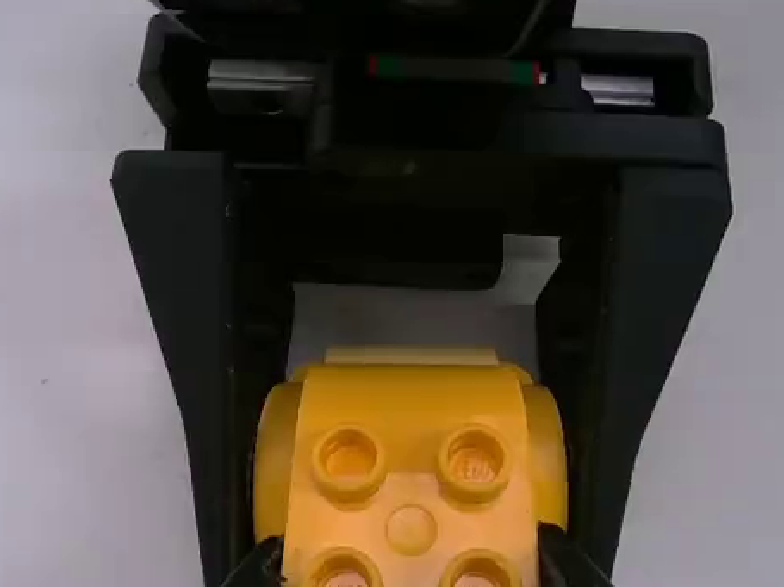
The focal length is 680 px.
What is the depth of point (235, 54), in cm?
10.5
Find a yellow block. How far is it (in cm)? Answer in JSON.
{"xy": [410, 475], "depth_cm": 9.0}
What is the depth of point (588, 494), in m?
0.11
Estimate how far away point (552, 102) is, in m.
0.11
